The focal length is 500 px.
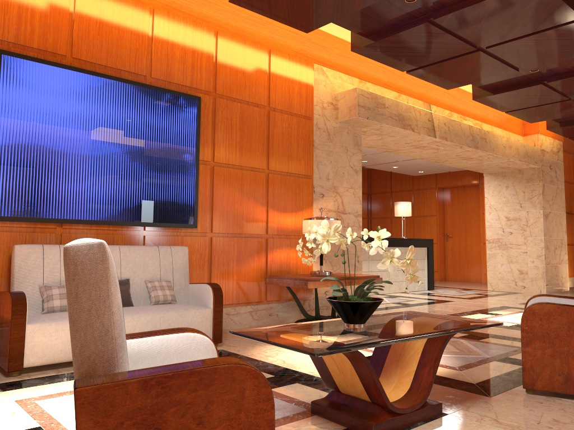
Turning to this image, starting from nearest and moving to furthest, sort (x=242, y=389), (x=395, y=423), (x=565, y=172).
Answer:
(x=242, y=389) < (x=395, y=423) < (x=565, y=172)

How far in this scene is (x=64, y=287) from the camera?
4067 mm

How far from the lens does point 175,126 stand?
5264 mm

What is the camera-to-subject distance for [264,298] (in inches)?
236

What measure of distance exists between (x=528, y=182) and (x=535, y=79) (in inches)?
180

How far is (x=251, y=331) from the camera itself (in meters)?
2.67

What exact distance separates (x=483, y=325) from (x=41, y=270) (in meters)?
3.38

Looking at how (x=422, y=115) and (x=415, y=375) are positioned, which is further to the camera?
(x=422, y=115)

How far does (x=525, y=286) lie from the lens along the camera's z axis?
35.9ft

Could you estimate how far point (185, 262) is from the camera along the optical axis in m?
4.97

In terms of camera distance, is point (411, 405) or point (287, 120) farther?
point (287, 120)

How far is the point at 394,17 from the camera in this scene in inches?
208

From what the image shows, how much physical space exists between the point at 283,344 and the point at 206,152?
3551mm

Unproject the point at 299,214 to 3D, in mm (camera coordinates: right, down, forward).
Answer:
(163, 247, 6438)

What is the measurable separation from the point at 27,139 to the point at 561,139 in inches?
456

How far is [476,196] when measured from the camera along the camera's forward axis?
45.1ft

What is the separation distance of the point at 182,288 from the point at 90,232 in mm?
1019

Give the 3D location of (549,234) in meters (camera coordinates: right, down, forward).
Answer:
(5.77, 0.86, 10.95)

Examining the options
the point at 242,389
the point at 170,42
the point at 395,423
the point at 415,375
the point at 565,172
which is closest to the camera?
the point at 242,389

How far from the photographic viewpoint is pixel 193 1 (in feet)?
18.4

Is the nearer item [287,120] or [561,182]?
[287,120]

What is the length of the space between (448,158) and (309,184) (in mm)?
4446

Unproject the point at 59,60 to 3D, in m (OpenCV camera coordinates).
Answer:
(-2.10, -1.24, 4.57)
